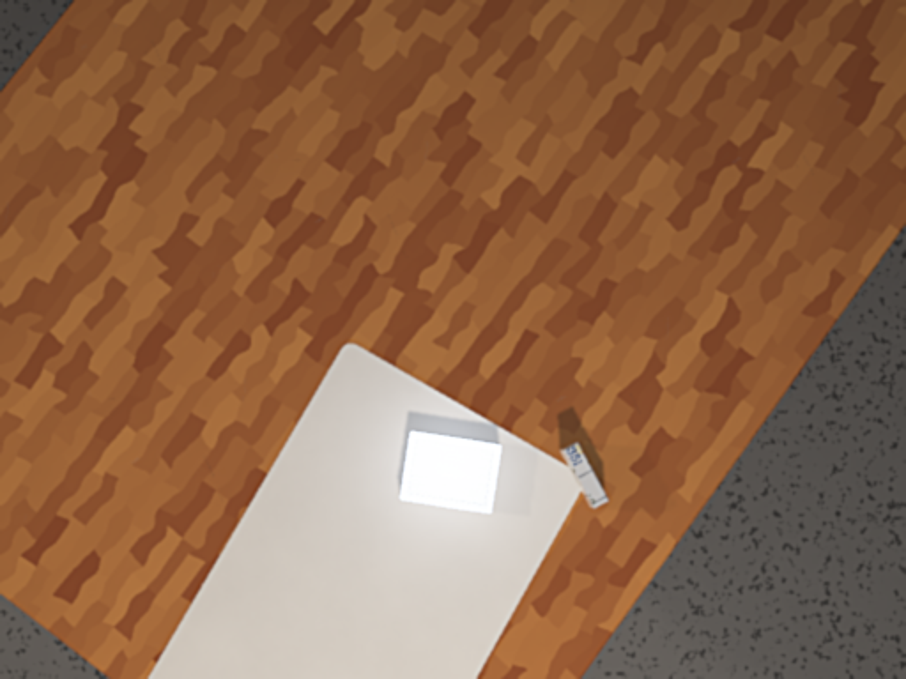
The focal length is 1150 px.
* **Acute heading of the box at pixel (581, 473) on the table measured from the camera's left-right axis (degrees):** 62
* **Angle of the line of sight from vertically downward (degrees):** 6
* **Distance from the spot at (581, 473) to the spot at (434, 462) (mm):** 122
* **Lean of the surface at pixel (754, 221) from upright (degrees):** 90
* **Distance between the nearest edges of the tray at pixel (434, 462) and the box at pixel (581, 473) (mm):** 51
